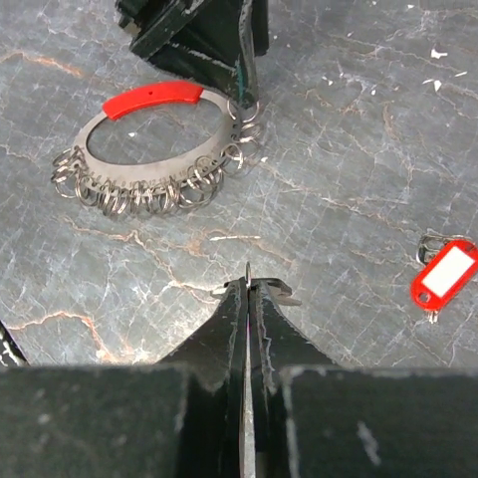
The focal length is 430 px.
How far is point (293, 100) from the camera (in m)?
0.309
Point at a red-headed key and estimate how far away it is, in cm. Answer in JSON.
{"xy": [453, 266], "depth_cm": 25.1}
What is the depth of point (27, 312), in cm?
30.0
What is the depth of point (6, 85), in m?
0.367
